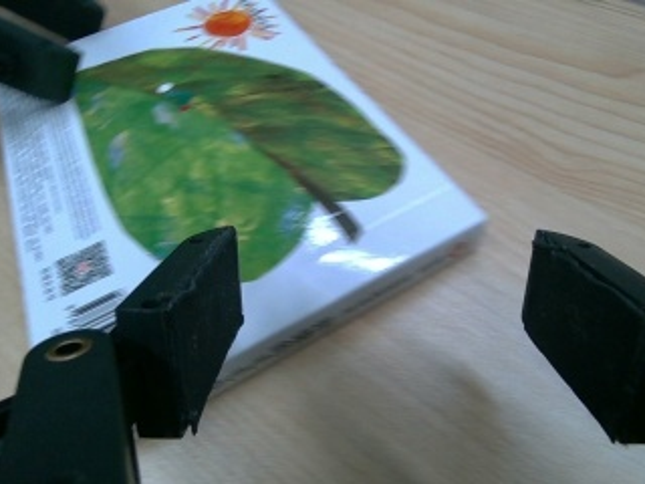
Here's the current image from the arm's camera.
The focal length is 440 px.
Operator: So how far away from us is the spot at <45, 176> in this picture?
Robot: Depth: 164 millimeters.
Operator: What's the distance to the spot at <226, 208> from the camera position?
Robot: I'd estimate 142 millimeters.
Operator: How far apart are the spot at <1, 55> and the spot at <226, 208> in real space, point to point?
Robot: About 107 millimeters.
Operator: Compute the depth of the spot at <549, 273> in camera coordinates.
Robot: The spot at <549, 273> sits about 86 millimeters away.
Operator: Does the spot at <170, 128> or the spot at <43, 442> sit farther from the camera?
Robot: The spot at <170, 128> is further.
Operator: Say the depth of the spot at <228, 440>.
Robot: Close to 116 millimeters.
